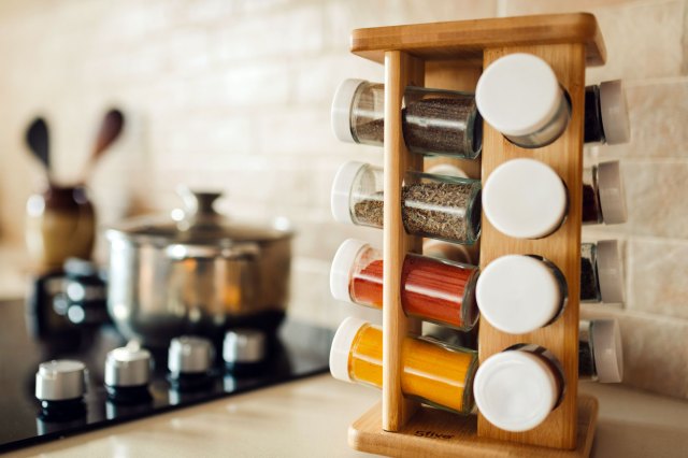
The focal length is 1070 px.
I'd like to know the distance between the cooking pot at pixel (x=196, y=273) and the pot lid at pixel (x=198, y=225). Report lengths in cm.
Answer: 7.4
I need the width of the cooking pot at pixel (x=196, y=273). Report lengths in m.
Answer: 0.179
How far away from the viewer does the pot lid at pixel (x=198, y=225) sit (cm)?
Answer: 110.5
